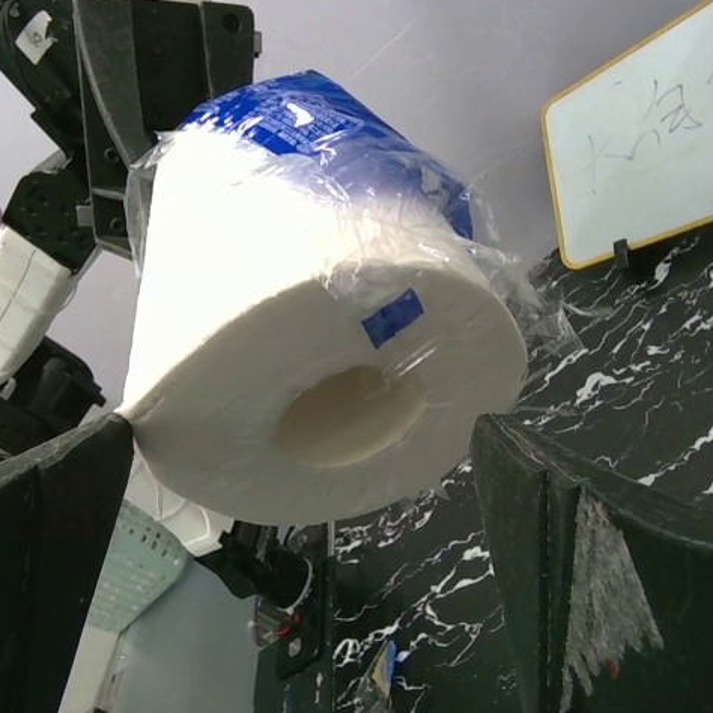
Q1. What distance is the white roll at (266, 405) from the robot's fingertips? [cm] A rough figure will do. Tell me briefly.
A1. 1cm from the fingertips.

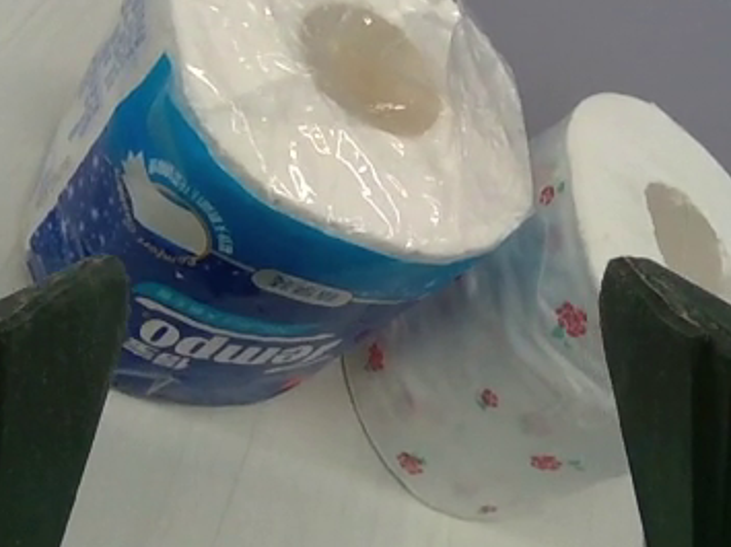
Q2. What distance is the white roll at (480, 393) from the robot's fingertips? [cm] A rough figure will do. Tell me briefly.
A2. 10cm from the fingertips.

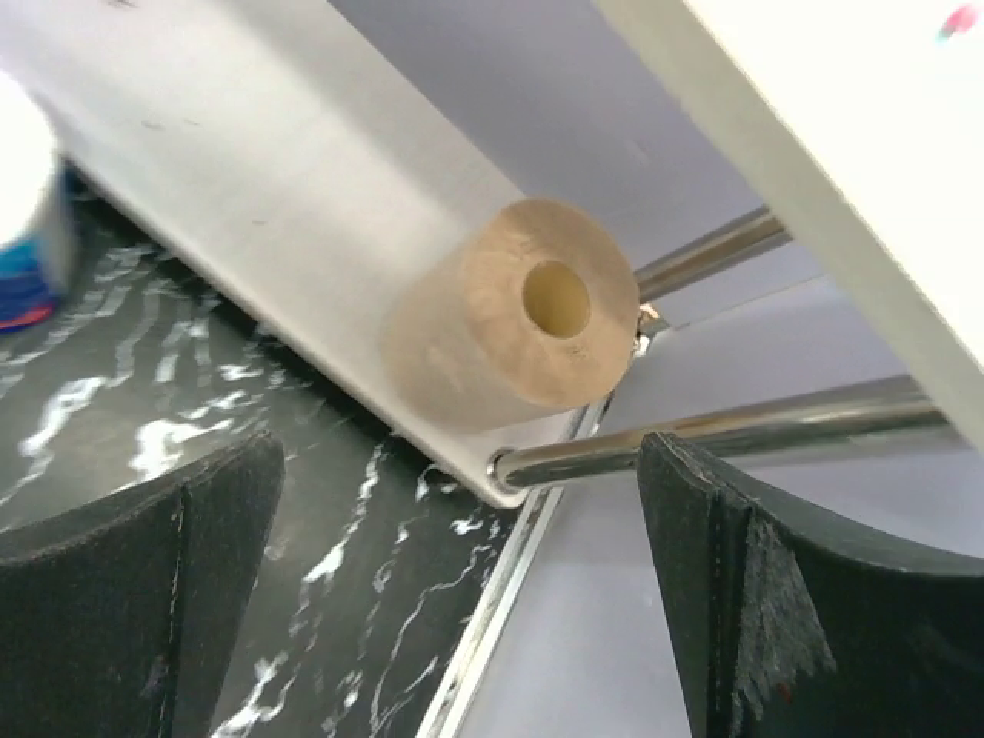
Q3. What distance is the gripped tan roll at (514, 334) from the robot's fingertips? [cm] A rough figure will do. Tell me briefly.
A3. 14cm from the fingertips.

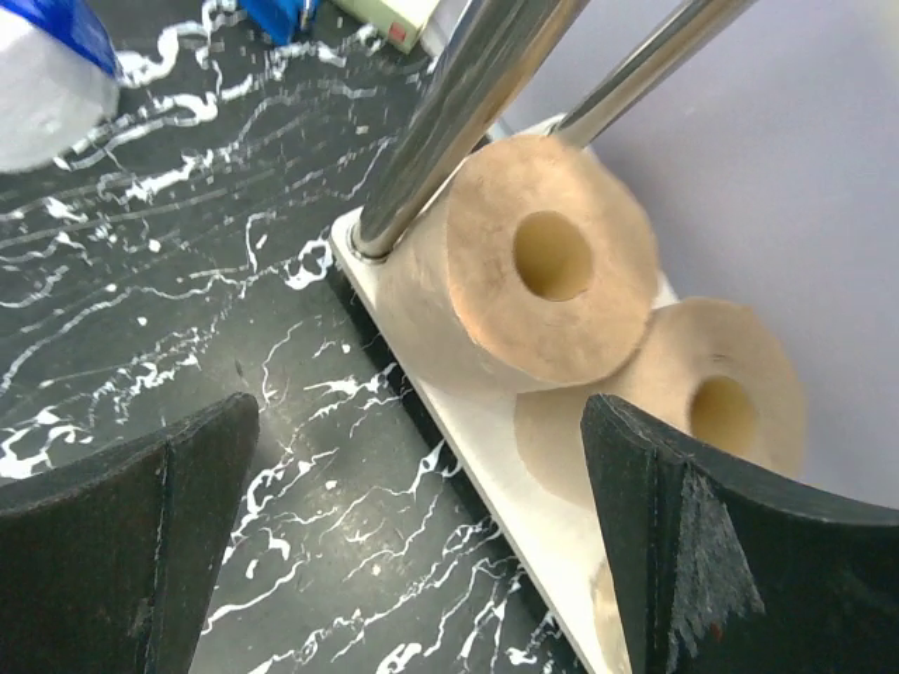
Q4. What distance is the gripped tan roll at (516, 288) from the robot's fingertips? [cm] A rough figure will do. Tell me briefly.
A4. 10cm from the fingertips.

